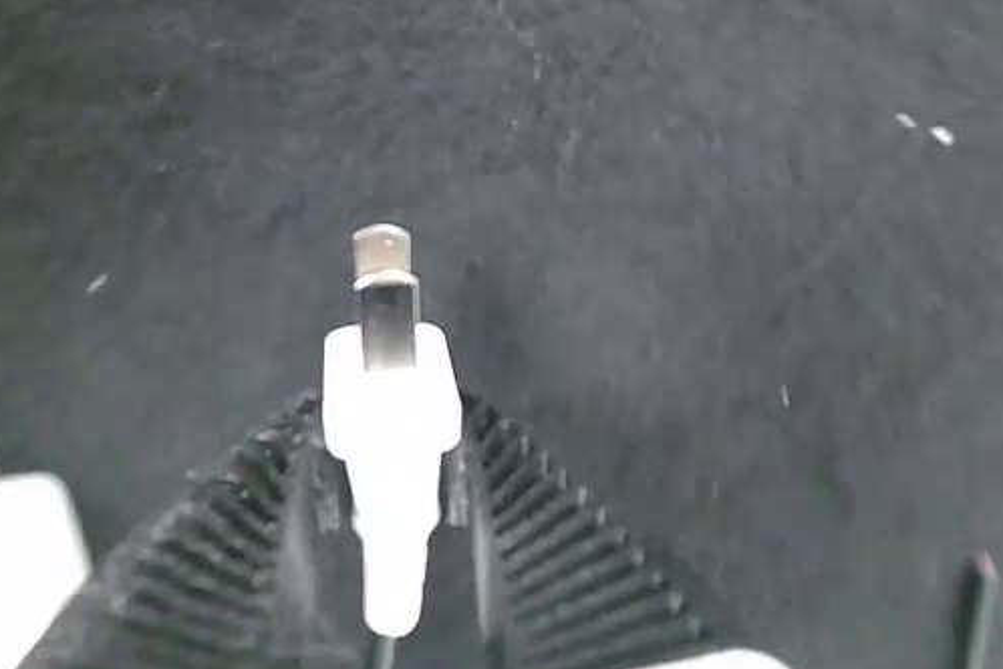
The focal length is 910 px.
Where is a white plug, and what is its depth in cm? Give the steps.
Position in the image: (391, 395)
Edges: (391, 226), (391, 635)
Size in the image = 635 - 226 = 409 px
True size ≈ 5.4 cm
Depth = focal length × true size / size in the image = 910 × 5.4 / 409 = 12.0 cm
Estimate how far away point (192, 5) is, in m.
0.120
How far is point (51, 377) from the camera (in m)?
0.133
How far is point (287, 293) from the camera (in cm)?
13.3
